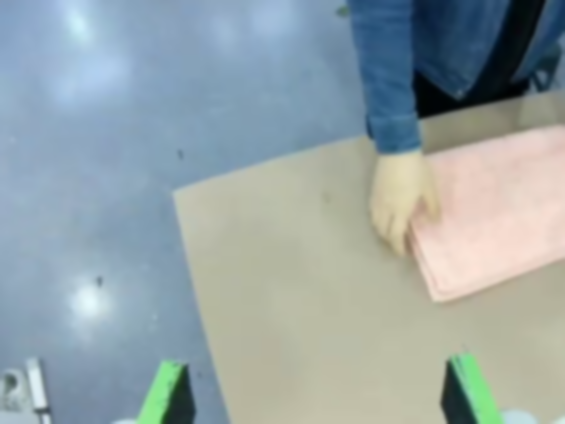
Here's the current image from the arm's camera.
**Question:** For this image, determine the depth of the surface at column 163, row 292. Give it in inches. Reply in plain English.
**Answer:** It's roughly 64.7 inches from the lens.

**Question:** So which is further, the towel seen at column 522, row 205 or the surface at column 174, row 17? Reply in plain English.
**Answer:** Looks like the surface at column 174, row 17.

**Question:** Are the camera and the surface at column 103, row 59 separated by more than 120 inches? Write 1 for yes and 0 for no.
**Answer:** 0

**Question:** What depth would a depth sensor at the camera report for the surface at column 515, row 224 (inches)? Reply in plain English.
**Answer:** The camera is 28.0 inches from the surface at column 515, row 224.

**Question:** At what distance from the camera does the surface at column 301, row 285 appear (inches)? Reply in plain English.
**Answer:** 28.4 inches, roughly.

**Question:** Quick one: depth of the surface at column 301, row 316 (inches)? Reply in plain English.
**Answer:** The camera is 27.5 inches from the surface at column 301, row 316.

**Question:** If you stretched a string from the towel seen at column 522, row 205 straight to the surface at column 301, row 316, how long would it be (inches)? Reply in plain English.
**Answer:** Estimated: 17.1 inches.

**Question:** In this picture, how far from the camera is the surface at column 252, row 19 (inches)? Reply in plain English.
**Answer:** Close to 87.2 inches.

